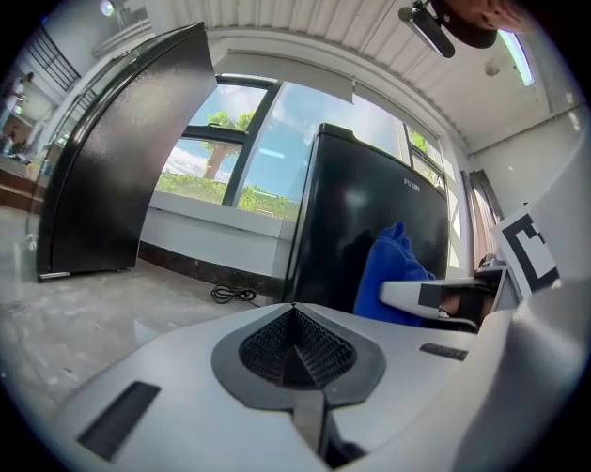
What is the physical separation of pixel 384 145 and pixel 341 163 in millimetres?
1711

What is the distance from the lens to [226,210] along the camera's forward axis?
0.650m

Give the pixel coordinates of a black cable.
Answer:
[235,296]

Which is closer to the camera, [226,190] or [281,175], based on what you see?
[226,190]

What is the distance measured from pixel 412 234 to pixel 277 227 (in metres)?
0.561

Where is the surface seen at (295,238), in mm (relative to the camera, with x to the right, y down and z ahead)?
(0, 4, 220)

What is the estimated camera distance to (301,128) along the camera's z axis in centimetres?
109.6

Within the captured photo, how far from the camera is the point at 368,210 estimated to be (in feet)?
0.713

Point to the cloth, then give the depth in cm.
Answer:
(388, 275), 14.9 cm

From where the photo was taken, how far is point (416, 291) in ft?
0.339

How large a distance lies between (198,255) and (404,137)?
8.109 ft

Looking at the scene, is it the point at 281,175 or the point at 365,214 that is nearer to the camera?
the point at 365,214

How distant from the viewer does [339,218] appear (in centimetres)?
20.8

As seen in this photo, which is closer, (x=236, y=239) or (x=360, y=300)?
(x=360, y=300)

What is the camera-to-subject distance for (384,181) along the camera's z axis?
227mm

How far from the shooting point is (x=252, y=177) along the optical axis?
3.259 feet

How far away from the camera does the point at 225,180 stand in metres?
0.975

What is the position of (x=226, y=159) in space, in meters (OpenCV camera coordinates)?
(-0.547, -0.610, 0.988)

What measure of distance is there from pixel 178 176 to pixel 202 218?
0.700 m
